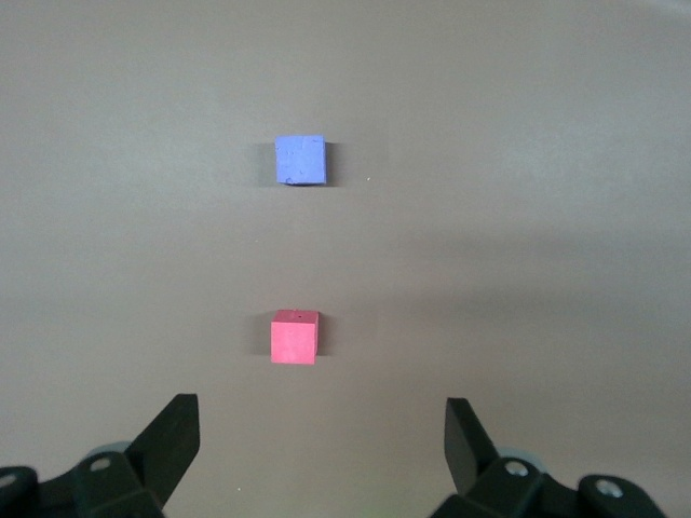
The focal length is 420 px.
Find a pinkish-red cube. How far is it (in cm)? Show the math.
Position in the image: (294, 326)
Edges: (294, 310), (294, 363)
Span in pixels = 363 − 310 = 53 px
Physical span ≈ 7.6 cm
Depth = focal length × physical span / span in pixels = 420 × 7.6 / 53 = 60.2 cm
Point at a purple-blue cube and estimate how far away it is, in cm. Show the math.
Position in the image: (300, 153)
Edges: (300, 136), (302, 184)
Span in pixels = √((302 − 300)² + (184 − 136)²) = 48 px
Physical span ≈ 5.9 cm
Depth = focal length × physical span / span in pixels = 420 × 5.9 / 48 = 51.6 cm
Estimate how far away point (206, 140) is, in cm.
58.2
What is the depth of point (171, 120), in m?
0.58
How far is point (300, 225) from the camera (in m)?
0.60
